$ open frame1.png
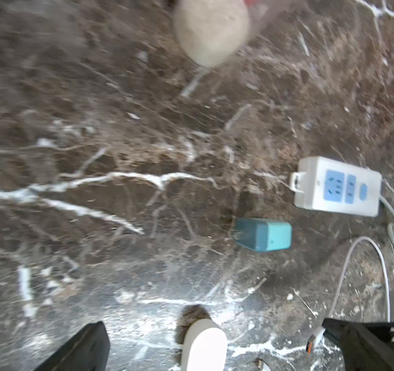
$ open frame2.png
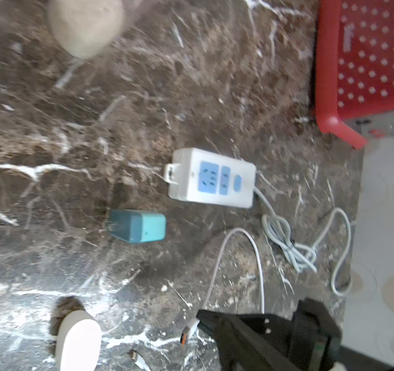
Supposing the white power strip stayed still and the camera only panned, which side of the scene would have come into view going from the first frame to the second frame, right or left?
Right

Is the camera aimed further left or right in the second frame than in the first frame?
Right

